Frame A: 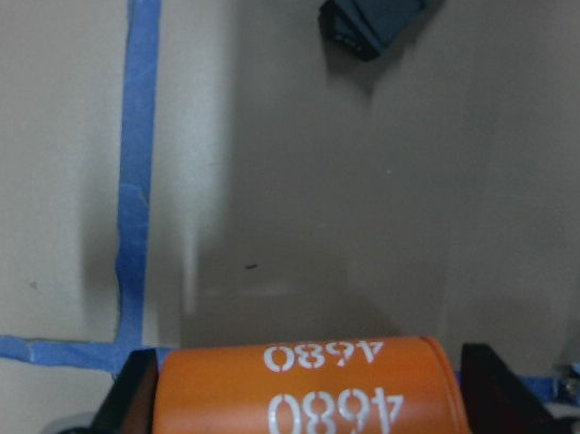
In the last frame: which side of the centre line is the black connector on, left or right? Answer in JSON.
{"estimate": "right"}
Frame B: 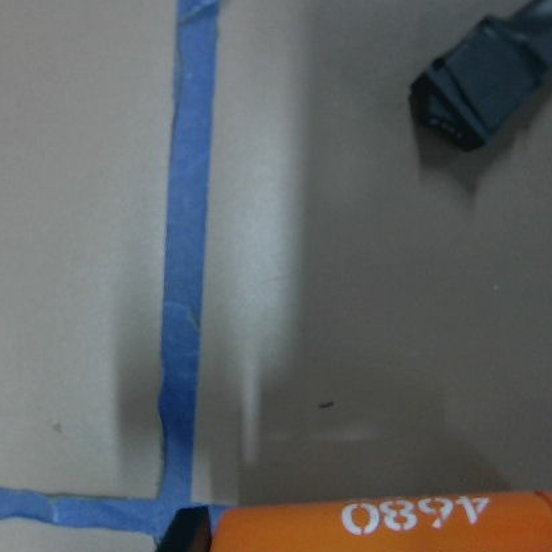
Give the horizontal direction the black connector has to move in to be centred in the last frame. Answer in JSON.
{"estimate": "left"}
